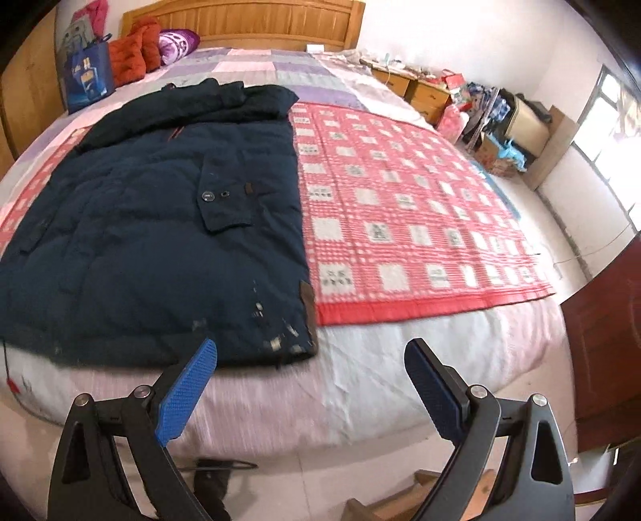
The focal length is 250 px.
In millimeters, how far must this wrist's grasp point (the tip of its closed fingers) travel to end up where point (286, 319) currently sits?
93

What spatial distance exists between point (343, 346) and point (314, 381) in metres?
0.049

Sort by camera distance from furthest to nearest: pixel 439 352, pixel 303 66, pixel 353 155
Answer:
pixel 303 66 > pixel 353 155 > pixel 439 352

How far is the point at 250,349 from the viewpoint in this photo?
19.8 centimetres

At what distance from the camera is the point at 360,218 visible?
1.195ft

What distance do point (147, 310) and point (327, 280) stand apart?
20.1 centimetres

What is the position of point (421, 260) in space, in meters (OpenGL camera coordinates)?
(0.161, 0.016, -0.345)

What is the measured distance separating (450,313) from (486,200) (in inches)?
17.23

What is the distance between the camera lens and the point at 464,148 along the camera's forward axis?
2009mm

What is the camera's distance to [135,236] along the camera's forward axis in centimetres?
23.0

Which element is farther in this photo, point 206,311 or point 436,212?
point 436,212

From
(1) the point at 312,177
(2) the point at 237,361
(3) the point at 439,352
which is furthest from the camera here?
(1) the point at 312,177

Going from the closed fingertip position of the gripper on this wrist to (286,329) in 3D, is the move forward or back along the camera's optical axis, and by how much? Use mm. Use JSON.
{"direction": "forward", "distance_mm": 84}

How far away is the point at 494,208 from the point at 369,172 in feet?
1.273

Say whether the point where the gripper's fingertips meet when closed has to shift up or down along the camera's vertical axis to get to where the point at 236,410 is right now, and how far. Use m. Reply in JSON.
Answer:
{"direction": "down", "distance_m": 0.094}

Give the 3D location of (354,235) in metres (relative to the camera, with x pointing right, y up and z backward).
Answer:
(0.057, 0.050, -0.342)

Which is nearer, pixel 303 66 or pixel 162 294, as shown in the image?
pixel 162 294

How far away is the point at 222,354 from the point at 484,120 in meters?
2.805

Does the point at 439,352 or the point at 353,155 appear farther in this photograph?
the point at 353,155

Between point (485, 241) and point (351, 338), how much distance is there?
1.247 feet

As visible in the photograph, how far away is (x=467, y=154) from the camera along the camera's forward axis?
6.385 ft

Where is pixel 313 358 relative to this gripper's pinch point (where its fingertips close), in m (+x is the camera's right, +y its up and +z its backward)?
(-0.002, -0.054, -0.115)

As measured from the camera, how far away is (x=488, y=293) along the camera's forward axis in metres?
0.344

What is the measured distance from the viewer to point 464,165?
0.628 metres

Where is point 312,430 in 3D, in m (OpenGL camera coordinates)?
(-0.001, -0.155, -0.203)

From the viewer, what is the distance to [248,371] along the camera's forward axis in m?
0.225

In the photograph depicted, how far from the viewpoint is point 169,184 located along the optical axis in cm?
29.5
